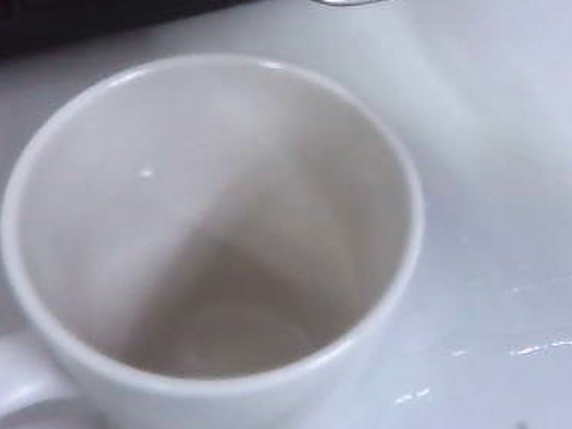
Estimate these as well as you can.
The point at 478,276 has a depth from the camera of 0.278 metres.
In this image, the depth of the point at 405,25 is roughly 0.356 metres.
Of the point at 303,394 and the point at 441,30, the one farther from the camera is the point at 441,30.
